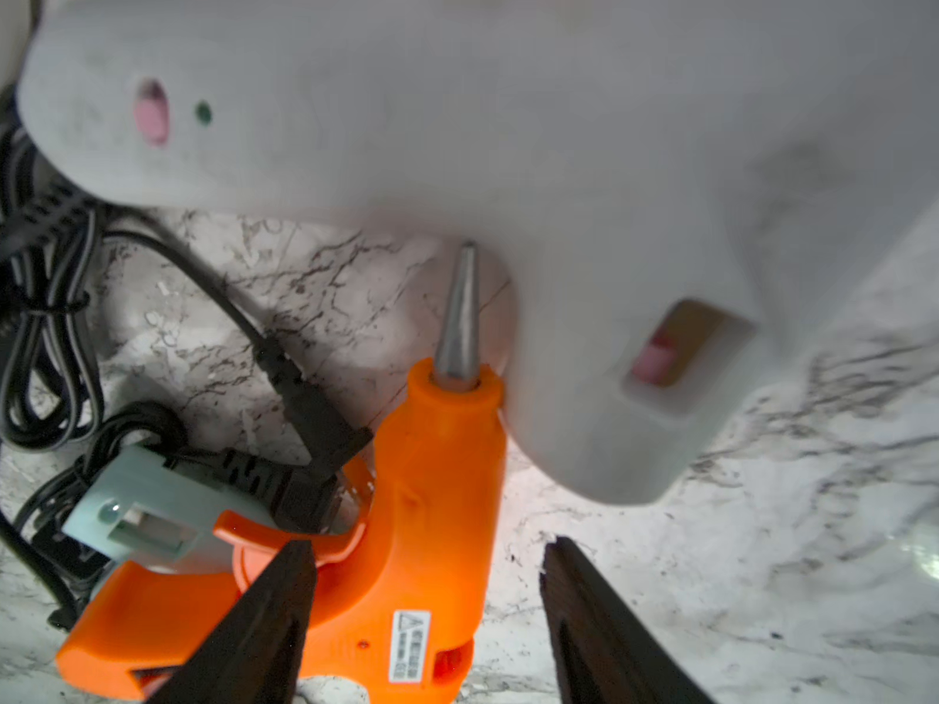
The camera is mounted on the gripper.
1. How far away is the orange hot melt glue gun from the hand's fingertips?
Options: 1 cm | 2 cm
1 cm
